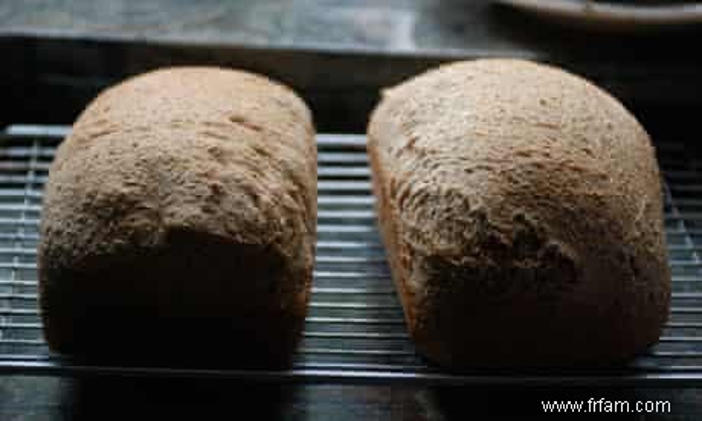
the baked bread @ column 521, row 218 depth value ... 587 mm
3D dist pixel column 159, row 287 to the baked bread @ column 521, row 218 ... 165 mm
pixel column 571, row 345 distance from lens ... 586 mm
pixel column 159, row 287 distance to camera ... 576 mm
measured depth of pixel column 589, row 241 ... 584 mm
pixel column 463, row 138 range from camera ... 626 mm
